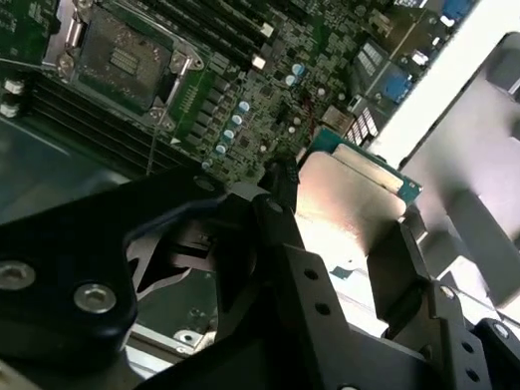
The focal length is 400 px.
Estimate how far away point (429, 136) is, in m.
0.338
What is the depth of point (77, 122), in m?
0.316
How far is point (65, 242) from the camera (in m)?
0.073
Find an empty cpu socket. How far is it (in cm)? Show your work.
Pixel: (119, 59)
Edge pixels: (103, 96), (136, 30)
Size in the image = sqrt((136 - 103)^2 + (96 - 30)^2) = 74 px
Actual size ≈ 5.7 cm
Distance from the camera = focal length * actual size / size in the image = 400 * 5.7 / 74 = 30.8 cm
